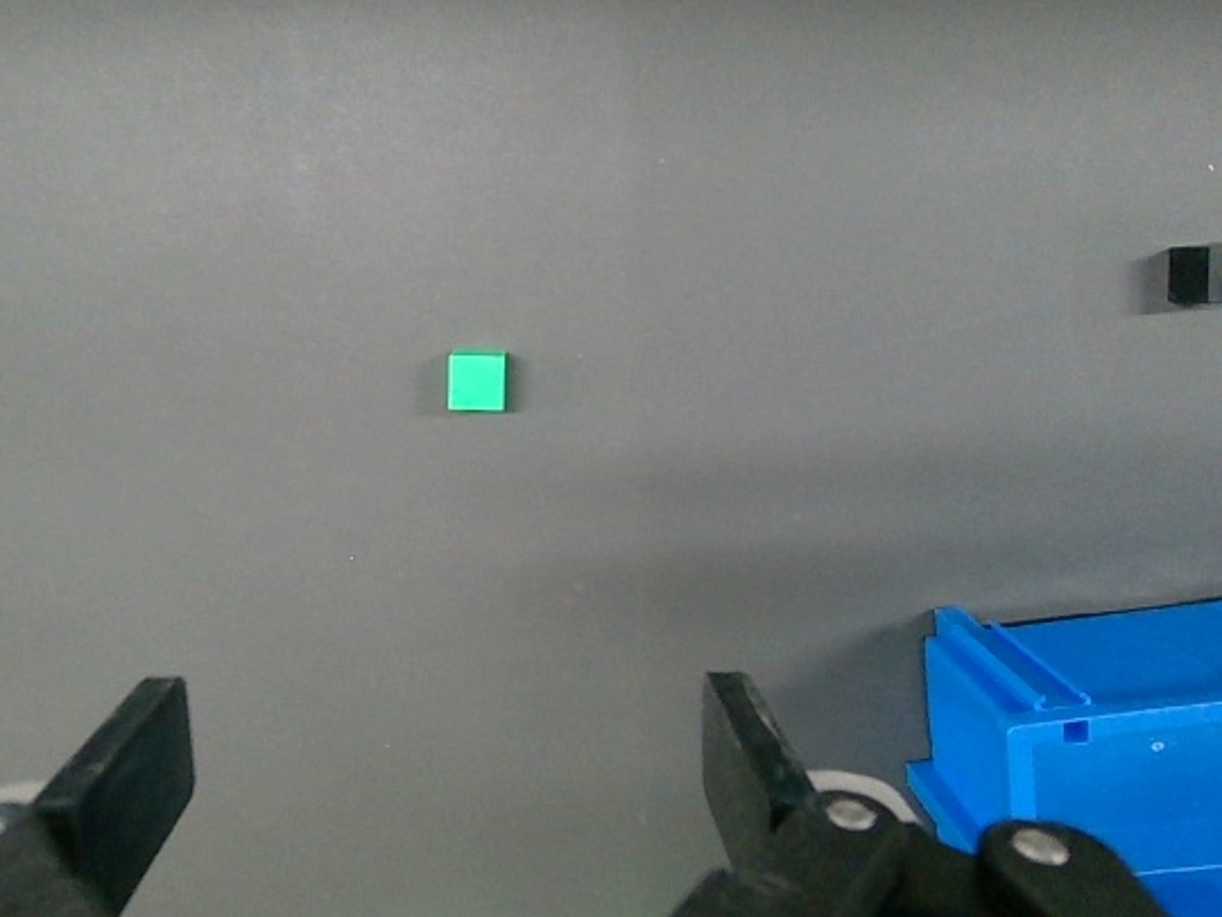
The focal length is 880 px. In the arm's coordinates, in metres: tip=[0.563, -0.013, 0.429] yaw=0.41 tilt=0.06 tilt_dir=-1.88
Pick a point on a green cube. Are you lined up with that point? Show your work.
Green cube: pixel (476, 374)
Spot straight below the gripper: (515, 408)
Gap right in the image ≈ -0.023 m
Gap up in the image ≈ 0.027 m
Image right, in the arm's axes = (cos(yaw), sin(yaw)) = (cos(0.41), sin(0.41)) = (0.917, 0.399)
Image up, in the arm's axes = (-sin(yaw), cos(yaw)) = (-0.399, 0.917)
Move = gap right × image right + gap up × image up = -0.023 × (0.917, 0.399) + 0.027 × (-0.399, 0.917) = (-0.032, 0.016) m
Goal = tip + move = (0.563, -0.013) + (-0.032, 0.016) = (0.531, 0.003) m
Distance to move = √((-0.032)² + 0.016²) = 0.036 m
Lined up (within 0.02 m)? 0.036 ≥ 0.02, so no
